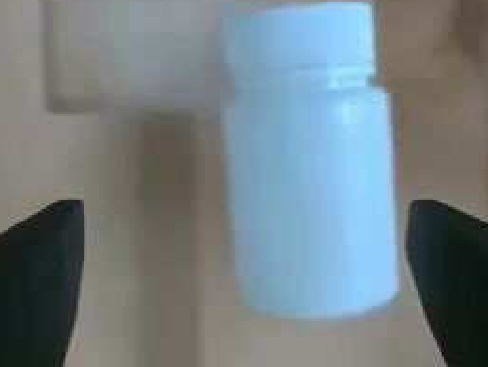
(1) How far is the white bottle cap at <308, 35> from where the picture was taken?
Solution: It's 0.132 m away.
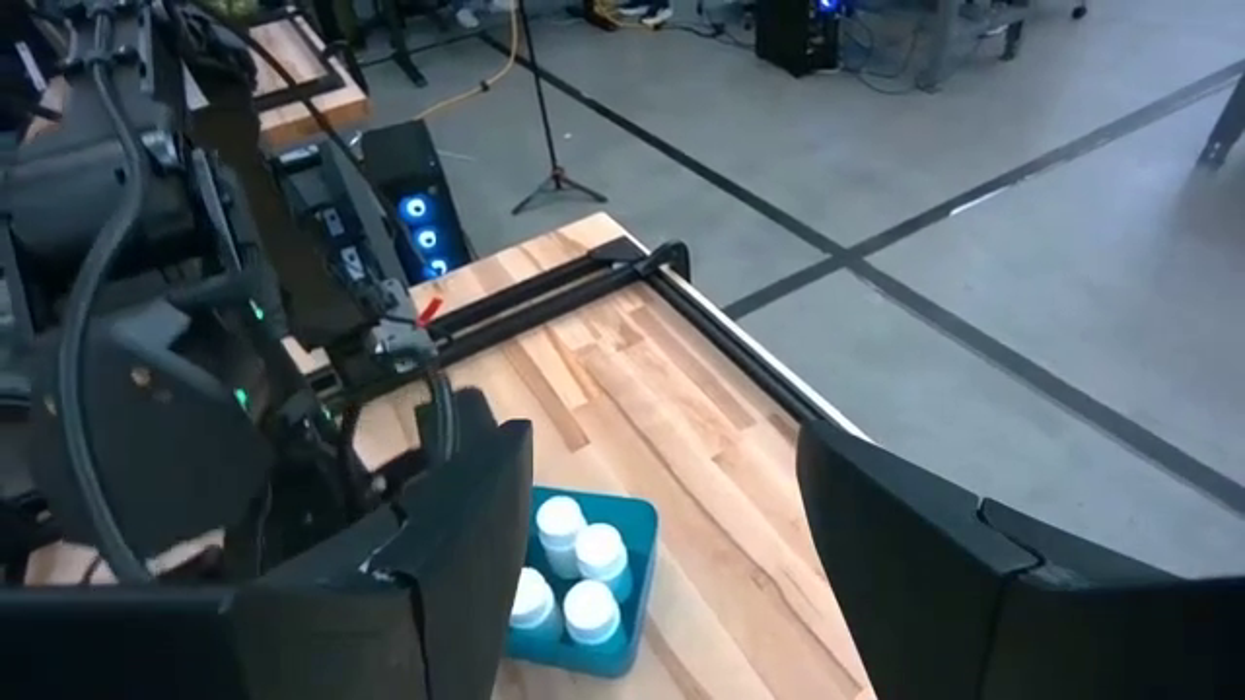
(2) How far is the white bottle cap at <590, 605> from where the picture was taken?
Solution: It's 0.451 m away.
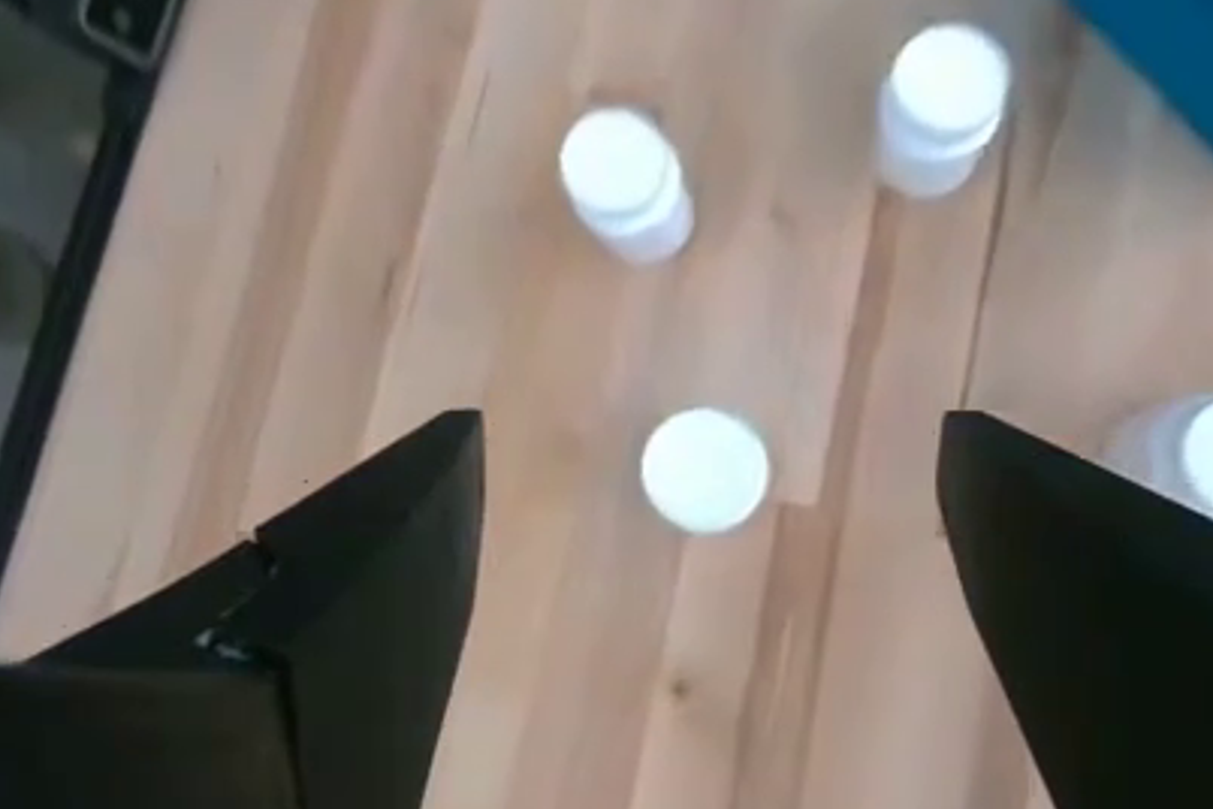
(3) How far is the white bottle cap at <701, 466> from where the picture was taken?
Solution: It's 0.299 m away.
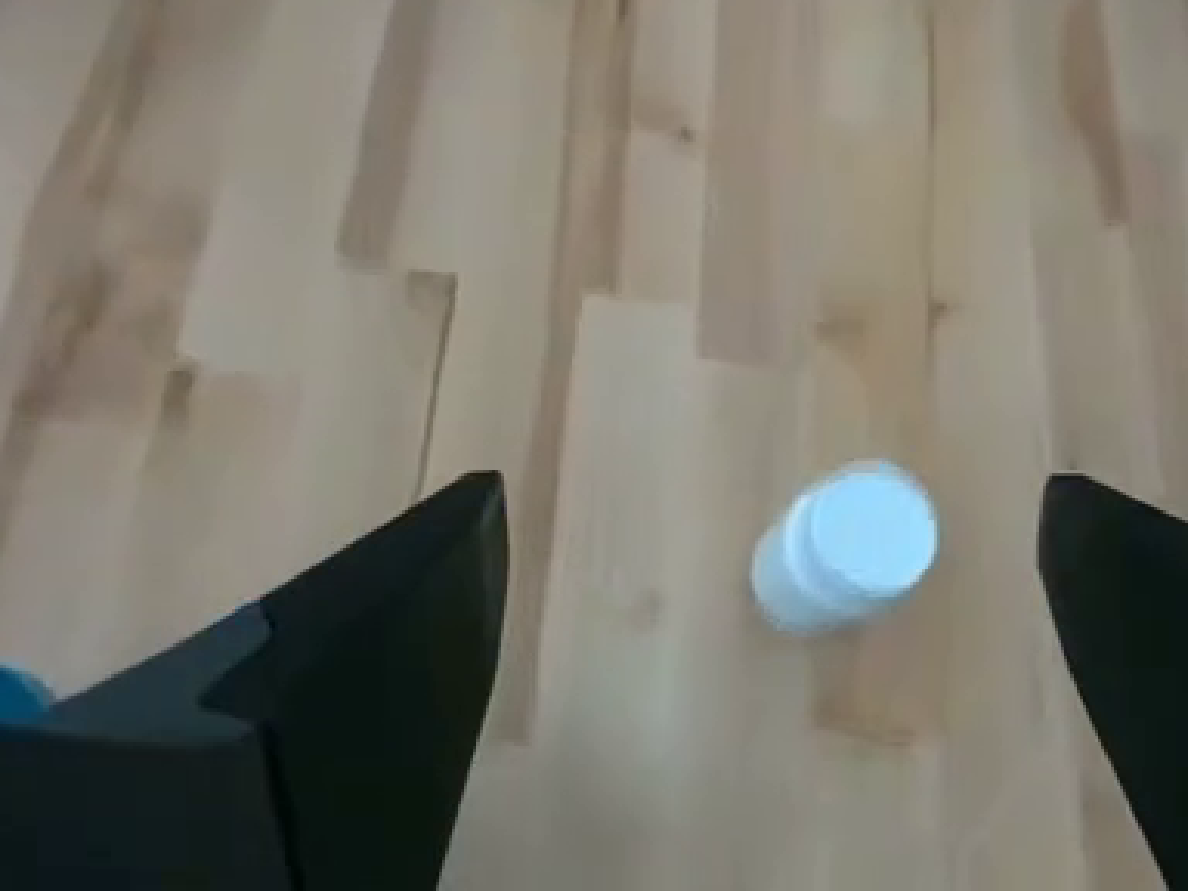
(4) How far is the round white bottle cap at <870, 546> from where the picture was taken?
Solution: It's 0.271 m away.
